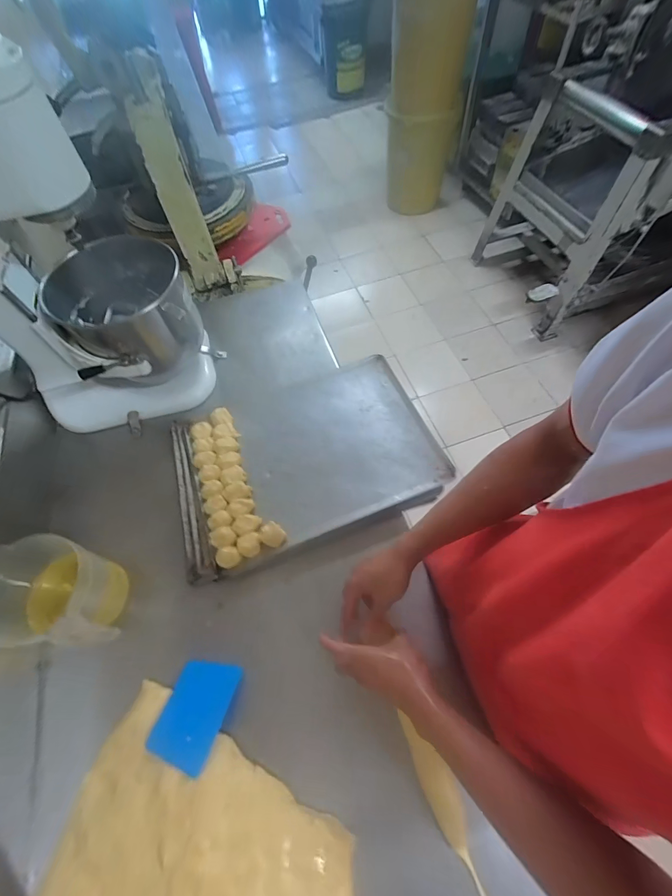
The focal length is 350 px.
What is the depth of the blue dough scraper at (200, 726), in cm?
50.5
